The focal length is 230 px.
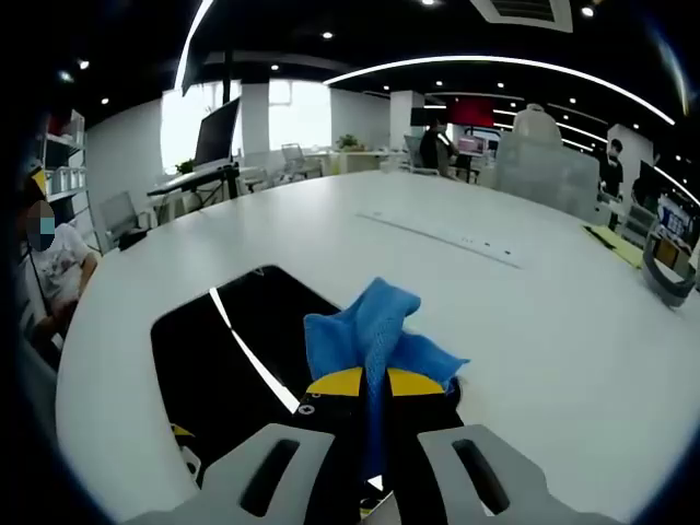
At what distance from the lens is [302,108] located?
4104 millimetres

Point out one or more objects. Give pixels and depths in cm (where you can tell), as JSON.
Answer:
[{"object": "mirror", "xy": [219, 361]}, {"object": "worktop", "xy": [525, 295], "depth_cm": 19.9}, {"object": "blue cloth", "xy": [372, 328], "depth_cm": 12.9}]

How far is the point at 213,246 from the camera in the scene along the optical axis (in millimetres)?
310

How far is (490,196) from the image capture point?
630 millimetres

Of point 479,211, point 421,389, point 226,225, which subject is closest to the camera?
point 421,389

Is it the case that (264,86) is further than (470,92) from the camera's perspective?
No

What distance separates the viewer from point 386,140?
5.966 m

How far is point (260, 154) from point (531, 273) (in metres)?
4.979

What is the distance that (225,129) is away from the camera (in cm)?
56.4

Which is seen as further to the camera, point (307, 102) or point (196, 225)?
point (307, 102)

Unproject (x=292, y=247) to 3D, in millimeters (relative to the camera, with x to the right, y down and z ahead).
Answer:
(-97, -28, 295)

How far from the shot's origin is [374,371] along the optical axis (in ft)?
0.340

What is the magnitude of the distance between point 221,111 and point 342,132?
5.236 metres

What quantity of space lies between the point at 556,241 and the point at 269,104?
5.249m

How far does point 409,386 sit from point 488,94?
21.346 ft

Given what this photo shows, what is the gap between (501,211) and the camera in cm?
48.0

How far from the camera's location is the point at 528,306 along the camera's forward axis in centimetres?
18.4

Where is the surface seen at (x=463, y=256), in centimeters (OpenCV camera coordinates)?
(12.3, -1.6, 27.3)
